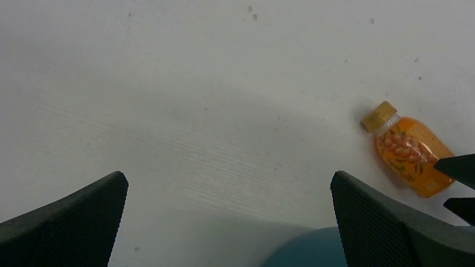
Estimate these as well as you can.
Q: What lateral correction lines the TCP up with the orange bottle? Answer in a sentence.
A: Taken left-right from the claw, the orange bottle is located 7.7in right.
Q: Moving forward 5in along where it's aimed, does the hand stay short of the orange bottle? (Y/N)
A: Y
